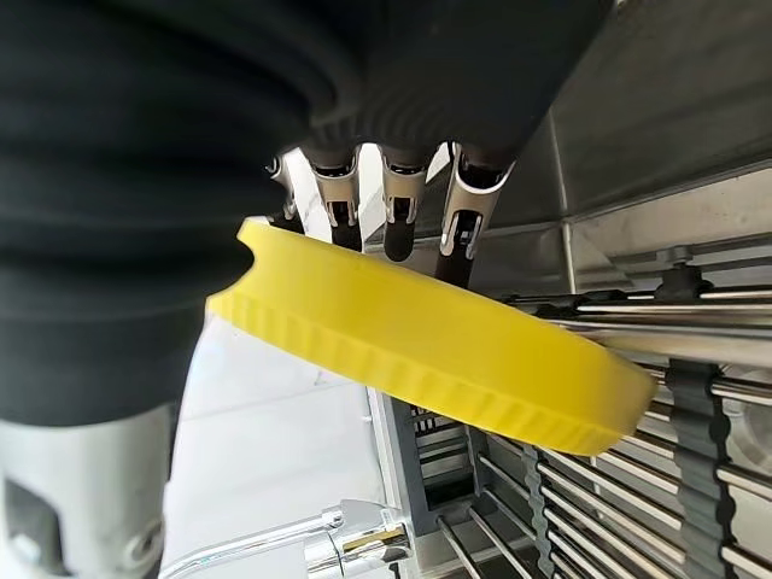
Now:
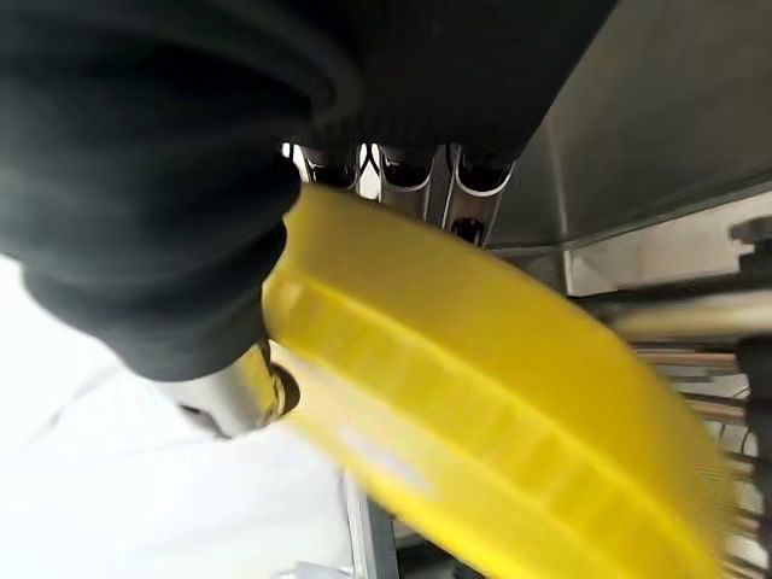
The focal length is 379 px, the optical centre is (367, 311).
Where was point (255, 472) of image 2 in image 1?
[297, 431]
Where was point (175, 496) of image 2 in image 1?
[233, 453]
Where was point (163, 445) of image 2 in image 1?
[219, 412]
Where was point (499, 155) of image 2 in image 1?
on the gripper
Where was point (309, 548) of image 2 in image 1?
[348, 492]
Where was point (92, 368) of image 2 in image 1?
hidden
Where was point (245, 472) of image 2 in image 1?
[289, 431]
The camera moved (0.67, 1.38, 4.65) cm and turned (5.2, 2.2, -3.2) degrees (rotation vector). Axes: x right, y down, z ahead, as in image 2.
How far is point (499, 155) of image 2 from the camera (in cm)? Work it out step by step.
Match in image 1: it moves with the camera, so can't triangulate
Depth by eye ~ 9.9 cm
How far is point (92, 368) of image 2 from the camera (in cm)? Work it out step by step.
Match in image 1: hidden, so can't triangulate
Depth by eye ~ 38.2 cm
